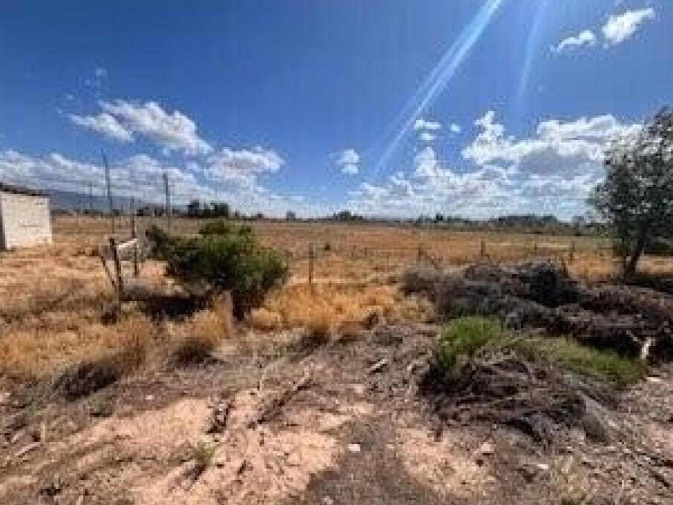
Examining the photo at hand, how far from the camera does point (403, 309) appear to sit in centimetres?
1278

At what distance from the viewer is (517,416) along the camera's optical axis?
620 cm

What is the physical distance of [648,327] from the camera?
34.3 feet

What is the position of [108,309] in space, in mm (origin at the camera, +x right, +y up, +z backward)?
(-4495, -1129, -12155)

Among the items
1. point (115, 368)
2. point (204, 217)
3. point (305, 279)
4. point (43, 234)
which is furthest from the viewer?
point (204, 217)

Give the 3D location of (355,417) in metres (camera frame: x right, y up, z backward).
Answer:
(0.20, -1.70, -6.35)

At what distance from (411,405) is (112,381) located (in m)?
3.67

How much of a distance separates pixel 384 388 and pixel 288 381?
116 centimetres

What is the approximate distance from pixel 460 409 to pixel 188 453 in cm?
281

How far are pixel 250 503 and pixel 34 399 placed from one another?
3.86 m

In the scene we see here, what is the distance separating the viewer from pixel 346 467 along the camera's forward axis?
17.1ft

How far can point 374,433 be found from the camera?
5938 mm

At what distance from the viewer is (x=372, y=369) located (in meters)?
7.93

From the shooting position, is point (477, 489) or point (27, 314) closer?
point (477, 489)

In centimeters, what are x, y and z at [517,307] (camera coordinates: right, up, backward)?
(348, -107, -1180)

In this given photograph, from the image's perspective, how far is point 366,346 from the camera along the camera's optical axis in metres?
9.22

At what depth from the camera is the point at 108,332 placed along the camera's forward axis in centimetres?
1018

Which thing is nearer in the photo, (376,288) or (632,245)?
(376,288)

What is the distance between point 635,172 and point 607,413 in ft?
54.6

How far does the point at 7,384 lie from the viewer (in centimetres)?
777

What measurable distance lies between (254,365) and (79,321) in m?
4.57

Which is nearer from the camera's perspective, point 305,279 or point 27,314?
point 27,314

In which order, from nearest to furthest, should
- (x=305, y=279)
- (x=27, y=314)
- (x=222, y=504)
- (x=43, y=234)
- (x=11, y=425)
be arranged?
(x=222, y=504) → (x=11, y=425) → (x=27, y=314) → (x=305, y=279) → (x=43, y=234)
